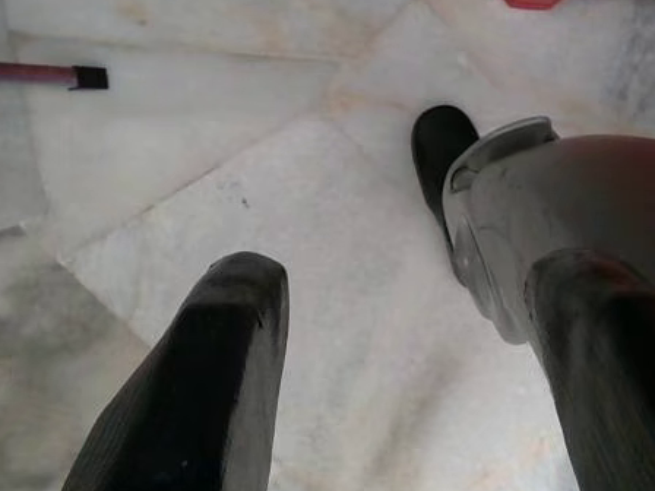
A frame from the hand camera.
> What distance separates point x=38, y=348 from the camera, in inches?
27.0 in
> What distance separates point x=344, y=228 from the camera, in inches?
24.7 in
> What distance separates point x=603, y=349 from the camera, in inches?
2.8 in
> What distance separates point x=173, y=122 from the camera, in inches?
24.5 in
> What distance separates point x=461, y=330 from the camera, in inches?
24.8 in
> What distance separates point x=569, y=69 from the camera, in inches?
22.7 in
